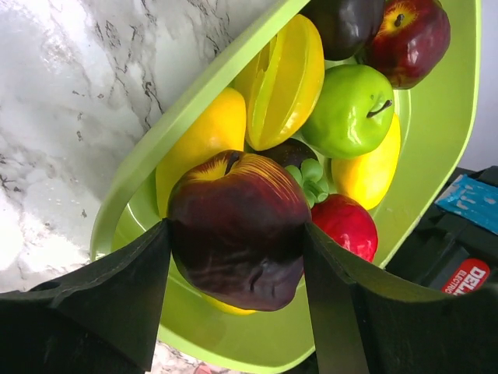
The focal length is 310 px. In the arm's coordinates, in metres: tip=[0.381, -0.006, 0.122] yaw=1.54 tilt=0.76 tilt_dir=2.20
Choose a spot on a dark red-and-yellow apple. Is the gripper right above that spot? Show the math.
Dark red-and-yellow apple: at (234, 242)
Going straight down, the gripper lands at: (238, 229)
Gap right in the image ≈ -0.012 m
Gap up in the image ≈ 0.006 m, ignoring height (the point only appears below the landing spot because of the viewpoint)
Image right, in the arm's axes = (cos(yaw), sin(yaw)) = (cos(1.54), sin(1.54)) = (0.031, 1.000)
Image up, in the arm's axes = (-sin(yaw), cos(yaw)) = (-1.000, 0.031)
Move = gap right × image right + gap up × image up = -0.012 × (0.031, 1.000) + 0.006 × (-1.000, 0.031) = (-0.006, -0.012) m
Goal = tip + move = (0.381, -0.006) + (-0.006, -0.012) = (0.375, -0.018) m
Length of the move = √((-0.006)² + (-0.012)²) = 0.013 m
Lined up (within 0.02 m)? 0.013 < 0.02, so yes
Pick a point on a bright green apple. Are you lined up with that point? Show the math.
Bright green apple: at (350, 109)
Going straight down, the gripper lands at: (238, 229)
Gap right in the image ≈ 0.125 m
Gap up in the image ≈ 0.039 m
Image right, in the arm's axes = (cos(yaw), sin(yaw)) = (cos(1.54), sin(1.54)) = (0.031, 1.000)
Image up, in the arm's axes = (-sin(yaw), cos(yaw)) = (-1.000, 0.031)
Move = gap right × image right + gap up × image up = 0.125 × (0.031, 1.000) + 0.039 × (-1.000, 0.031) = (-0.035, 0.126) m
Goal = tip + move = (0.381, -0.006) + (-0.035, 0.126) = (0.346, 0.120) m
Length of the move = √((-0.035)² + 0.126²) = 0.131 m
Lined up (within 0.02 m)? 0.131 ≥ 0.02, so no
